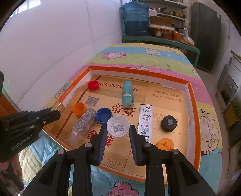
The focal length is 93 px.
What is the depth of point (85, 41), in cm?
34.4
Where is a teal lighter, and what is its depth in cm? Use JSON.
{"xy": [127, 94], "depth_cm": 19.2}
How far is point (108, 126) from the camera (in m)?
0.118
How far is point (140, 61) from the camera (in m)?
0.334
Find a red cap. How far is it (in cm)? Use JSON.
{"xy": [93, 84], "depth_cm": 23.3}
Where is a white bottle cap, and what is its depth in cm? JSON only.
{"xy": [118, 126], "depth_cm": 12.1}
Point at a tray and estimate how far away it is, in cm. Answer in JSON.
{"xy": [135, 70], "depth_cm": 23.1}
